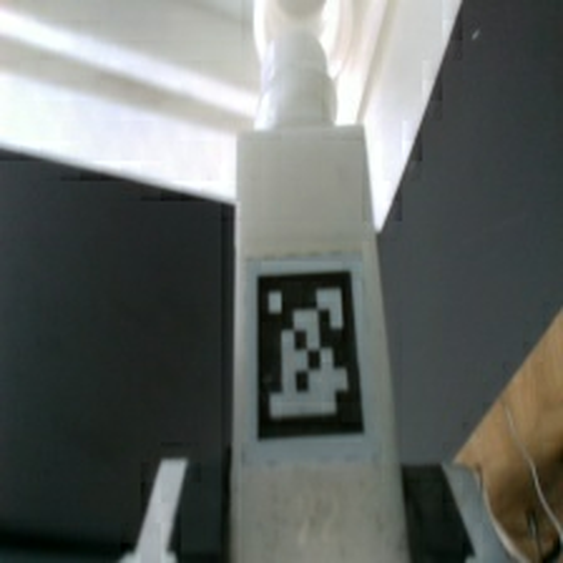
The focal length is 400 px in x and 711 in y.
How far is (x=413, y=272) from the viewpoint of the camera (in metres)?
0.236

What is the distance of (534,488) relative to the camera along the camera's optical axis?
198.3 centimetres

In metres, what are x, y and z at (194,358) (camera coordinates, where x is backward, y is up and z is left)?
(-0.266, -0.031, 0.061)

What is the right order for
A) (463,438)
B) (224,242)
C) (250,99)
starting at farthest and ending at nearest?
(463,438) → (224,242) → (250,99)

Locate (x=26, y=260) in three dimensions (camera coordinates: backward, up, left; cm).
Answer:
(-21.9, 0.5, 14.2)

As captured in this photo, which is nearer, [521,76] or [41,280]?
[521,76]

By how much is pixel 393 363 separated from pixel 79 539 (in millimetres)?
319

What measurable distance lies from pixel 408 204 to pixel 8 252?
21.6cm

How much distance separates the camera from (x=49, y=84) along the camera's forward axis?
0.460ft

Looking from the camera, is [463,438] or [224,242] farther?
[463,438]

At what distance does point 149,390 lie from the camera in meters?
0.281

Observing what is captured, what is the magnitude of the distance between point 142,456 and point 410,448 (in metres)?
0.221

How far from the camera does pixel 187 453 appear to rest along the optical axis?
0.322 m

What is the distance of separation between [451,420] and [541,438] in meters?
2.131

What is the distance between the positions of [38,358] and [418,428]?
10.84 inches

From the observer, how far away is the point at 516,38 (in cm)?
17.2

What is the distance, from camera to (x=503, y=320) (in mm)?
259

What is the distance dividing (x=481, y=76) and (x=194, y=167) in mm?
129

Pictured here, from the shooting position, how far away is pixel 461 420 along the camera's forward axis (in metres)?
0.316

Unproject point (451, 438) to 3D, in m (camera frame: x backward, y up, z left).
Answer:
(-0.328, -0.075, -0.136)

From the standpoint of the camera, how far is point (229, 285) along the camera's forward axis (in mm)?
234

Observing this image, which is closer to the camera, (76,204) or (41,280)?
(76,204)

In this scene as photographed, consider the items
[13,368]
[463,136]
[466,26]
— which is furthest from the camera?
[13,368]
